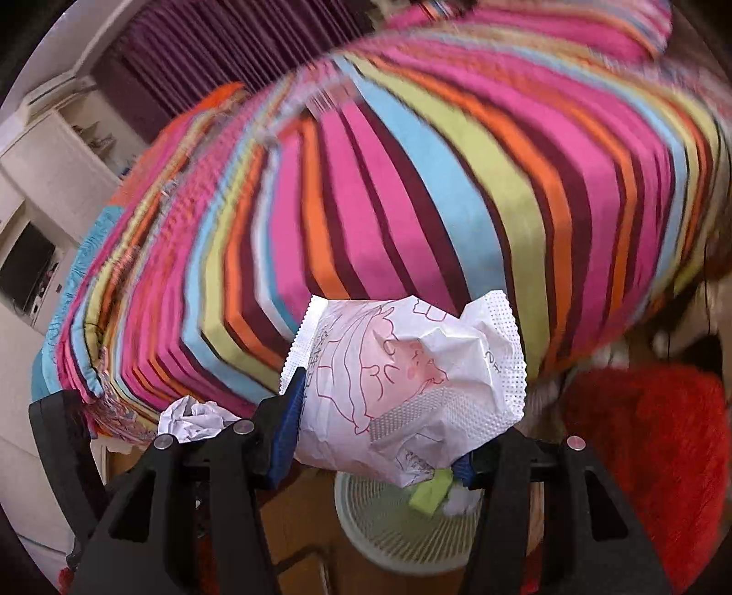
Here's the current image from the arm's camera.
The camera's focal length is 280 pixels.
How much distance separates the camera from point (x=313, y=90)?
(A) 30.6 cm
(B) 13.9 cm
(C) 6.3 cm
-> A
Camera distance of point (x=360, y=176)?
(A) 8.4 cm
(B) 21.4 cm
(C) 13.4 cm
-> B
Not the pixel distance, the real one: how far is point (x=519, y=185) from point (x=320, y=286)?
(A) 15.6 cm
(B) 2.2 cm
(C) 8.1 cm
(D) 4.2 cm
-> A
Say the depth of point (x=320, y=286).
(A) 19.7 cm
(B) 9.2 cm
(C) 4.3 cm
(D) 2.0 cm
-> A
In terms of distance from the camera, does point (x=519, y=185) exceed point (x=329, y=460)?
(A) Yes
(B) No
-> A
